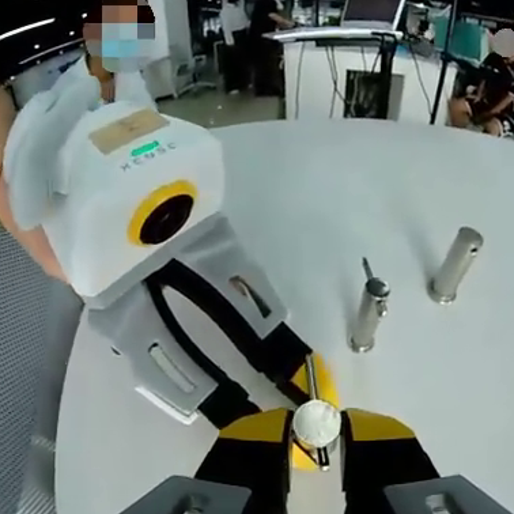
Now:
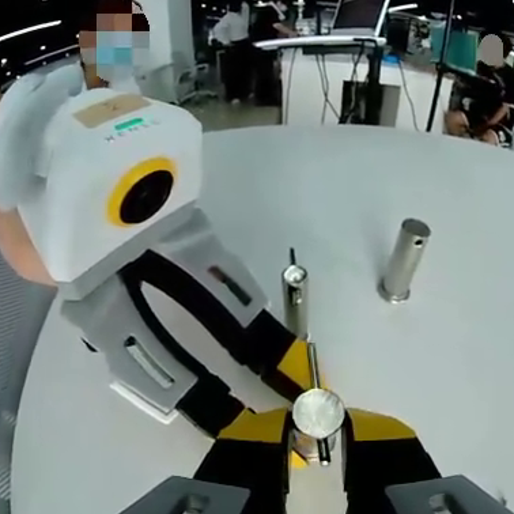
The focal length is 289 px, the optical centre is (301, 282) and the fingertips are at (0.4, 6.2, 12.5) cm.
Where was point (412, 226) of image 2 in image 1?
[466, 235]
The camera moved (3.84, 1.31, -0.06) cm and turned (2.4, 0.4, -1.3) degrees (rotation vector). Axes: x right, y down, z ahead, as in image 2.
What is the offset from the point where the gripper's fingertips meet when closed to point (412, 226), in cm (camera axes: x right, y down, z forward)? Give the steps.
Same point in image 1: (466, 235)
Lens distortion: too large to triangulate
Depth ≈ 17.0 cm
Right of the camera ≈ 7.0 cm
Down from the camera ≈ -3.5 cm
Offset = (right, down, depth) − fingertips = (7.0, -3.5, 17.0) − (0.4, 6.2, 12.5) = (6.6, -9.7, 4.5) cm
If I closed now, would that point be between the fingertips? no
